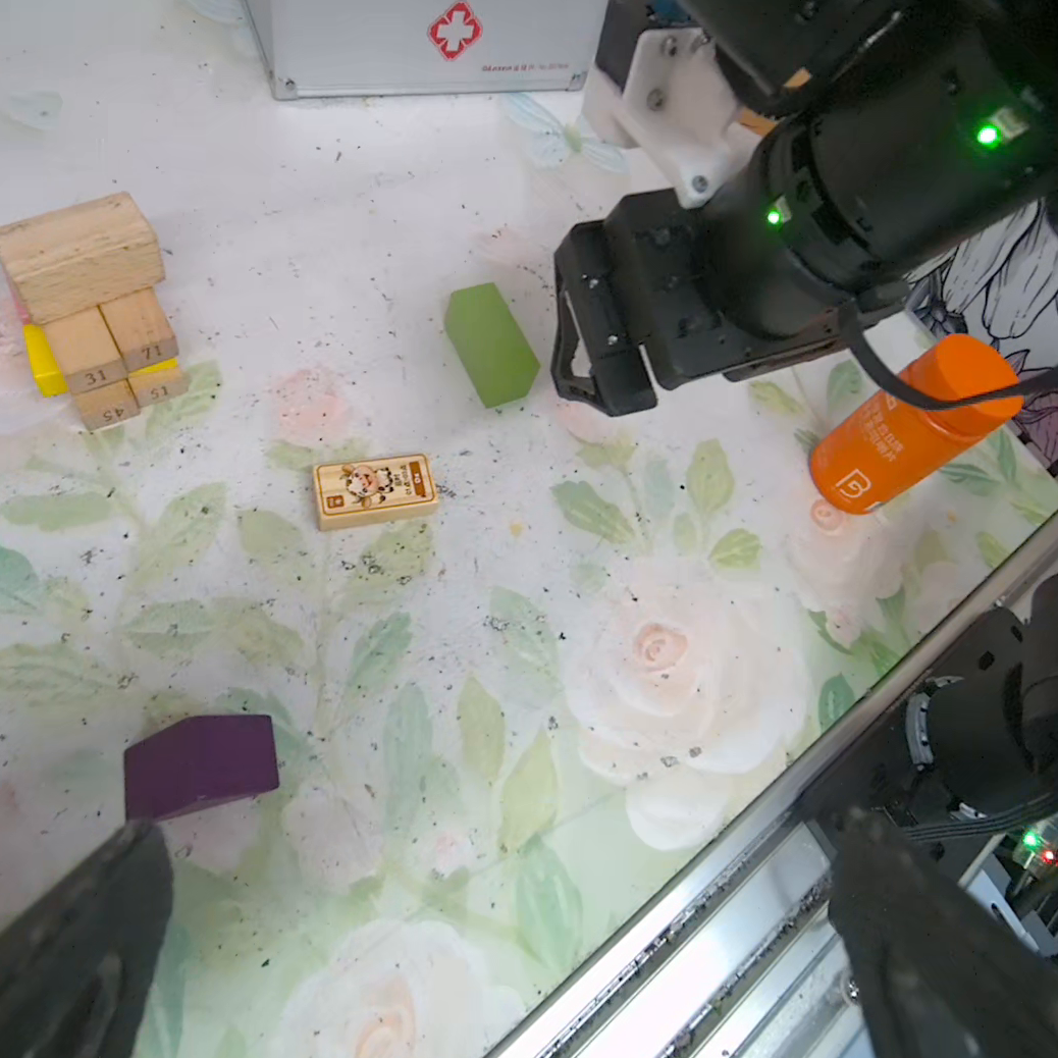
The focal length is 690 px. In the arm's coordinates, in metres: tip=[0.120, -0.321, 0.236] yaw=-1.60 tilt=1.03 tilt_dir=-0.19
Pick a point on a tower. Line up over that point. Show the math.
Tower: pixel (91, 307)
Where the gripper would land: (361, 905)
Offset right in the picture ≈ -0.151 m
Offset up in the picture ≈ 0.224 m
Picture right, in the arm's axes = (cos(yaw), sin(yaw)) = (cos(-1.60), sin(-1.60)) = (-0.029, -1.000)
Picture up, in the arm's axes = (-sin(yaw), cos(yaw)) = (1.000, -0.029)
Move = offset right × picture right + offset up × picture up = -0.151 × (-0.029, -1.000) + 0.224 × (1.000, -0.029) = (0.228, 0.145) m
Target = tip + move = (0.120, -0.321) + (0.228, 0.145) = (0.348, -0.176) m
Length of the move = √(0.228² + 0.145²) = 0.270 m
Lined up before the move (within 0.02 m)? 0.270 ≥ 0.02, so no
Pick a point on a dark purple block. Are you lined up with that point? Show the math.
Dark purple block: pixel (203, 765)
Where the gripper would land: (361, 905)
Offset right in the picture ≈ -0.066 m
Offset up in the picture ≈ 0.043 m
Picture right, in the arm's axes = (cos(yaw), sin(yaw)) = (cos(-1.60), sin(-1.60)) = (-0.029, -1.000)
Picture up, in the arm's axes = (-sin(yaw), cos(yaw)) = (1.000, -0.029)
Move = offset right × picture right + offset up × picture up = -0.066 × (-0.029, -1.000) + 0.043 × (1.000, -0.029) = (0.045, 0.065) m
Target = tip + move = (0.120, -0.321) + (0.045, 0.065) = (0.165, -0.256) m
Length of the move = √(0.045² + 0.065²) = 0.079 m
Lined up (within 0.02 m)? 0.079 ≥ 0.02, so no
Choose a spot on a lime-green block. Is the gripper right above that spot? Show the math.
Lime-green block: pixel (493, 342)
Where the gripper would land: (361, 905)
Offset right in the picture ≈ 0.046 m
Offset up in the picture ≈ 0.257 m
Picture right, in the arm's axes = (cos(yaw), sin(yaw)) = (cos(-1.60), sin(-1.60)) = (-0.029, -1.000)
Picture up, in the arm's axes = (-sin(yaw), cos(yaw)) = (1.000, -0.029)
Move = offset right × picture right + offset up × picture up = 0.046 × (-0.029, -1.000) + 0.257 × (1.000, -0.029) = (0.256, -0.053) m
Target = tip + move = (0.120, -0.321) + (0.256, -0.053) = (0.376, -0.374) m
Length of the move = √(0.256² + (-0.053)²) = 0.261 m
Lined up (within 0.02 m)? 0.261 ≥ 0.02, so no
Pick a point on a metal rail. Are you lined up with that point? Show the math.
Metal rail: pixel (656, 965)
Where the gripper would land: (361, 905)
Offset right in the picture ≈ 0.128 m
Offset up in the picture ≈ -0.021 m
Picture right, in the arm's axes = (cos(yaw), sin(yaw)) = (cos(-1.60), sin(-1.60)) = (-0.029, -1.000)
Picture up, in the arm's axes = (-sin(yaw), cos(yaw)) = (1.000, -0.029)
Move = offset right × picture right + offset up × picture up = 0.128 × (-0.029, -1.000) + (-0.021) × (1.000, -0.029) = (-0.025, -0.127) m
Target = tip + move = (0.120, -0.321) + (-0.025, -0.127) = (0.095, -0.448) m
Length of the move = √((-0.025)² + (-0.127)²) = 0.129 m
Lined up (within 0.02 m)? 0.129 ≥ 0.02, so no
